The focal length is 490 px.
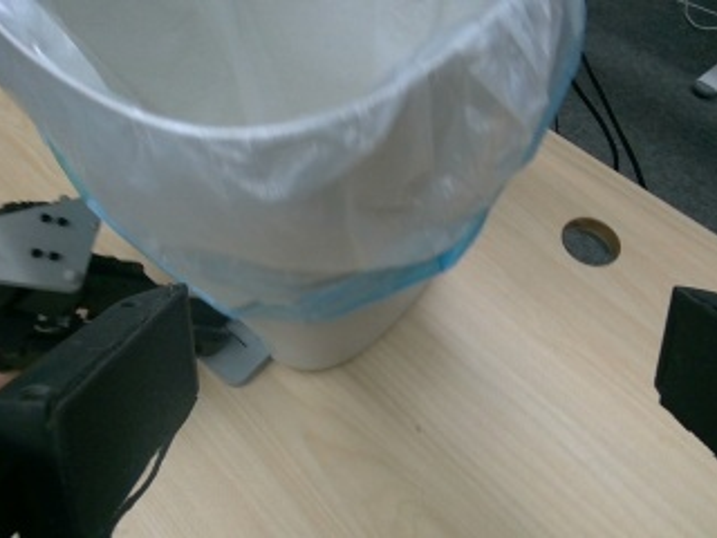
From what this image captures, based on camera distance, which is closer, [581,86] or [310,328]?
[310,328]

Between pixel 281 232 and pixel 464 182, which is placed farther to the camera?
pixel 464 182

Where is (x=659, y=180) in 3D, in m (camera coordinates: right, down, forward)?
(0.798, -0.235, 1.247)

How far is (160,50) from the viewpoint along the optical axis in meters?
0.281

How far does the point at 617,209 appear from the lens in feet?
1.367

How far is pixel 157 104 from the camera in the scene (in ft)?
0.976

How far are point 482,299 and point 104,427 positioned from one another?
33.7 cm

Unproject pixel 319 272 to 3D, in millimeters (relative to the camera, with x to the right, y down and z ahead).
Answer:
(-16, 1, 198)

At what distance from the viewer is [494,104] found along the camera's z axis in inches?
6.74

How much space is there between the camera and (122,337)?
70 millimetres

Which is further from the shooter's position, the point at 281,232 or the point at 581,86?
the point at 581,86

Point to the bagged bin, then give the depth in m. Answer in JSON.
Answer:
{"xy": [287, 144], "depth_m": 0.135}

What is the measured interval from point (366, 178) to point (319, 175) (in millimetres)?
18

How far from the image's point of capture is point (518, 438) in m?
0.324

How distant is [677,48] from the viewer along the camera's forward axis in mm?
1519

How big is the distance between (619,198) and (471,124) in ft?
1.034

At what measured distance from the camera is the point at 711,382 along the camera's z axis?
7.7cm

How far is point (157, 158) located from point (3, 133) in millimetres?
453
